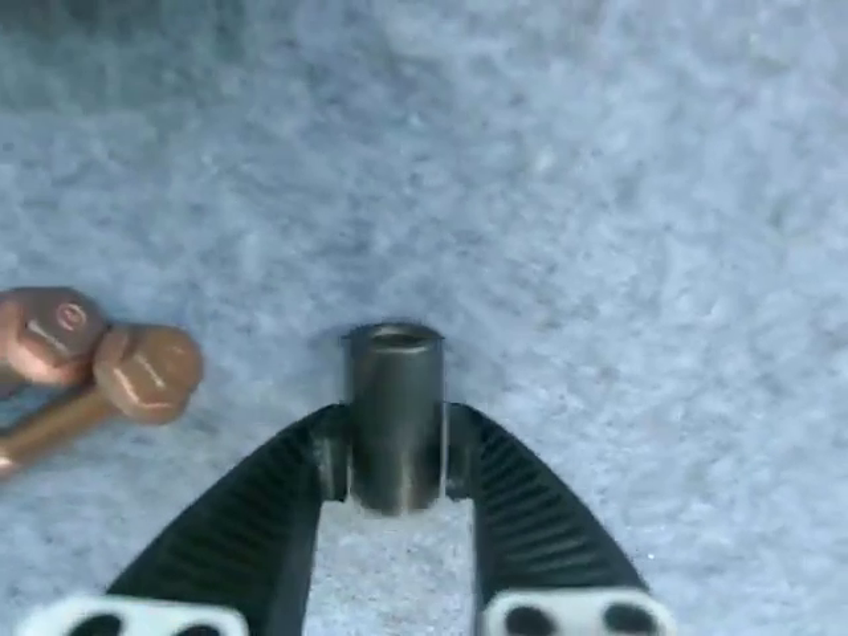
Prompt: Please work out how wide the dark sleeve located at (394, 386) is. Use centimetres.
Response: 1.7 centimetres

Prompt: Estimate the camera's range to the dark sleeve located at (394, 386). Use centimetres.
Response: 10.4 centimetres

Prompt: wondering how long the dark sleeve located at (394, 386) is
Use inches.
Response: 1.4 inches

